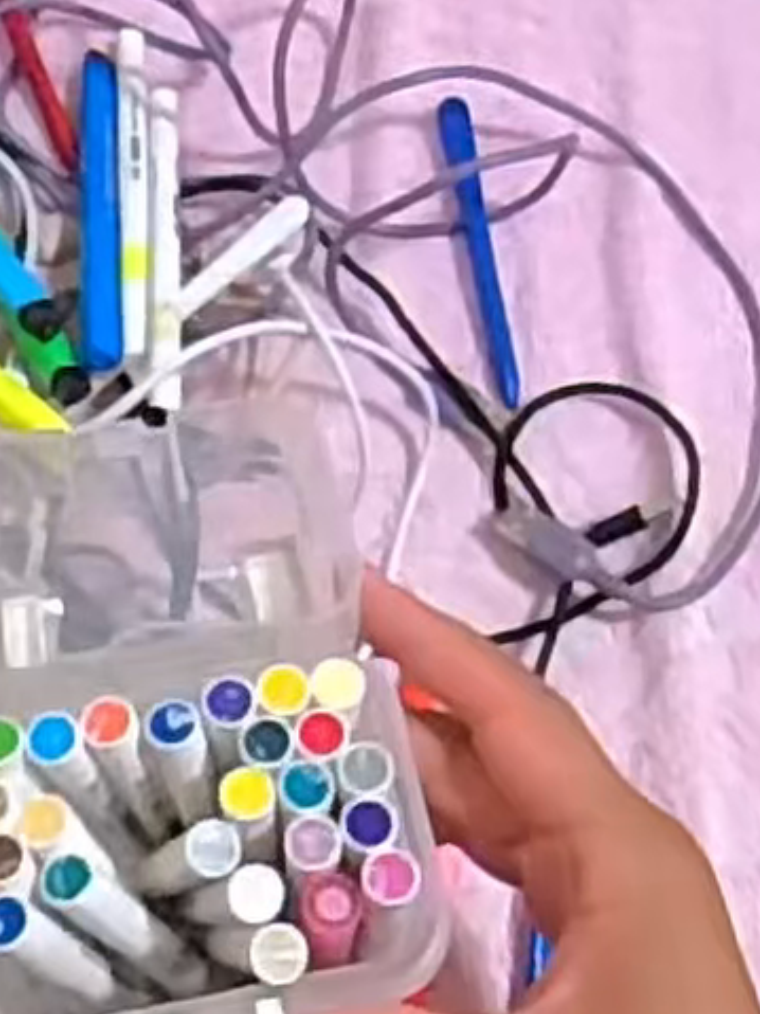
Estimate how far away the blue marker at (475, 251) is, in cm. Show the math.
Opposite edges: (448, 96), (506, 409)
Actual span parallel to the image plane ~ 10.2 cm
Apparent span = sqrt((506 - 448)**2 + (409 - 96)**2) = 318 px
Focal length ~ 1530 px
Distance = focal length * actual span / apparent span = 1530 * 10.2 / 318 = 49.1 cm
